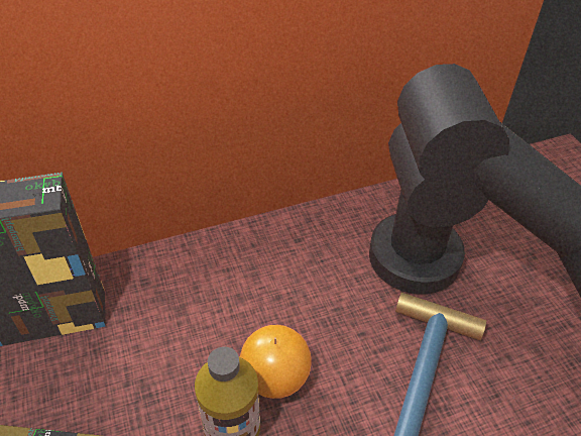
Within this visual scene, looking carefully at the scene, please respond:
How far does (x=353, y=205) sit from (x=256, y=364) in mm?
349

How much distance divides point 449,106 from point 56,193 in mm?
421

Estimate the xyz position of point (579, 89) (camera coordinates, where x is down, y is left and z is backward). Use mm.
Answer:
(-534, -1201, -2433)

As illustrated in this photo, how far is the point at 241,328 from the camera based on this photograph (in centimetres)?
75.1

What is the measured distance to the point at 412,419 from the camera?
64.4cm

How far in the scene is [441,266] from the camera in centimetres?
78.0

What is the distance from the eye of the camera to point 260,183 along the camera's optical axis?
1.097m

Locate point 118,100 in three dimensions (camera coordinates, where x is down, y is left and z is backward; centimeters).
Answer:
(-17.5, 25.6, -87.0)

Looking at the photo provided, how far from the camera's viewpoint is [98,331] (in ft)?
2.445

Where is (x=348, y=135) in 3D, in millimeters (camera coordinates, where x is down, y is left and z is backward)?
(-154, -109, -1093)

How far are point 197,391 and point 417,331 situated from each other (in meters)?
0.309

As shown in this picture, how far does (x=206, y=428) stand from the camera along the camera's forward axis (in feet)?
2.018

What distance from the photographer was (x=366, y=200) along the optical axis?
0.916 metres

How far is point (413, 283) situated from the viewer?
77.2 cm

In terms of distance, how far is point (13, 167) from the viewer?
88.4 cm
